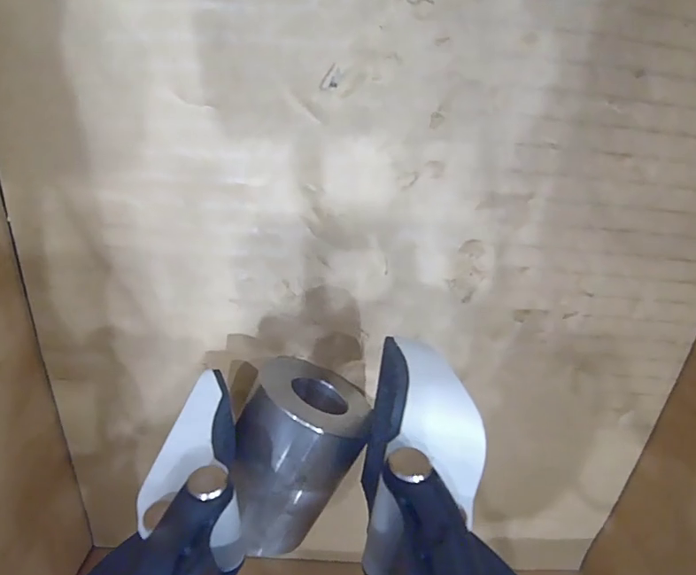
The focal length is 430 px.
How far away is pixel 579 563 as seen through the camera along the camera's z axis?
0.648ft

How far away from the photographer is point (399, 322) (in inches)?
6.02

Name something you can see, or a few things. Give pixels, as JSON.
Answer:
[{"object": "short metal sleeve", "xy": [294, 454]}]

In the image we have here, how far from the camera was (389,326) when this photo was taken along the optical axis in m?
0.15

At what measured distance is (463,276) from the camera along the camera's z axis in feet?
0.49
